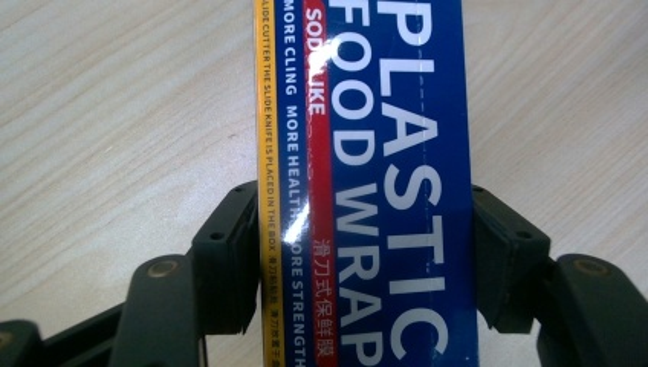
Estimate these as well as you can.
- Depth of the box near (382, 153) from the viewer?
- 2.7 inches
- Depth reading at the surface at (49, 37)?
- 4.8 inches
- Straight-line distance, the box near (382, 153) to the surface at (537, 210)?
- 4.2 inches
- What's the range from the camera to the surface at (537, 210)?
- 5.5 inches
